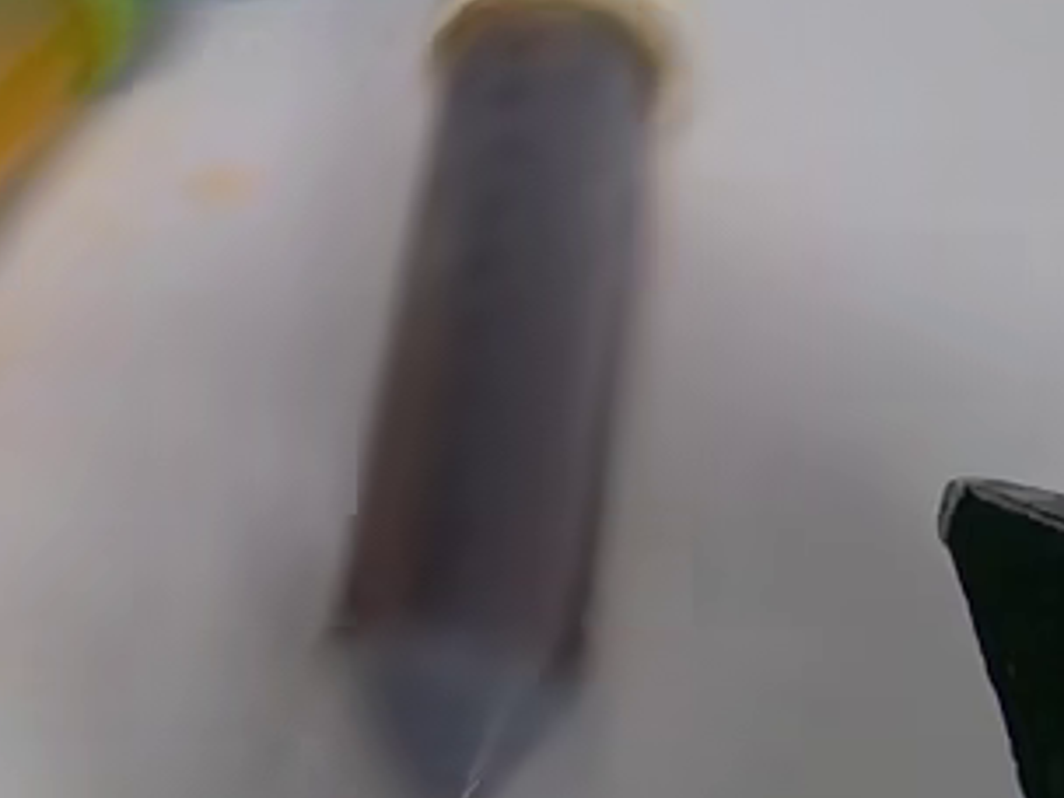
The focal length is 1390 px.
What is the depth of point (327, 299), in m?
0.191
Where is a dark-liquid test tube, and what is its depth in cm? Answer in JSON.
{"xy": [463, 624], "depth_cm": 14.2}
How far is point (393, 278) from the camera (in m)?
0.193
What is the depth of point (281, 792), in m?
0.152
